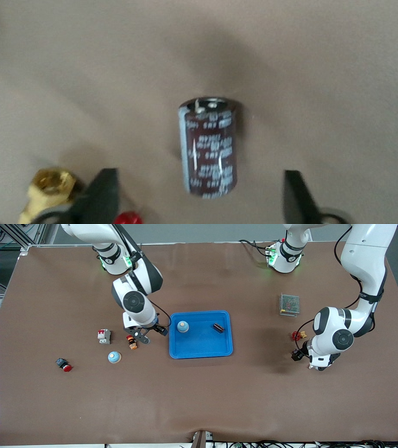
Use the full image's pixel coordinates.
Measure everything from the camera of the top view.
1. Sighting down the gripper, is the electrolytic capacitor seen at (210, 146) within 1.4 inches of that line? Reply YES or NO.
YES
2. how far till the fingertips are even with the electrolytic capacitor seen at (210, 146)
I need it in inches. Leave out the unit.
0.2
